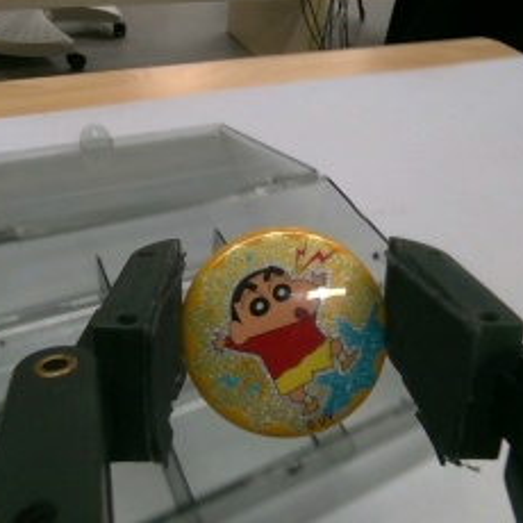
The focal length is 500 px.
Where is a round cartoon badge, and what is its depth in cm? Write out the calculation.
Position in the image: (283, 303)
Edges: (284, 228), (284, 435)
Size in pixels = 435 − 228 = 207 px
Physical size ≈ 3.8 cm
Depth = focal length × physical size ÷ size in pixels = 500 × 3.8 ÷ 207 = 9.2 cm
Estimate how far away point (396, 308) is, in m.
0.09
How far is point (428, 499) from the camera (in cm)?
18.7
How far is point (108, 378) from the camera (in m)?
0.07
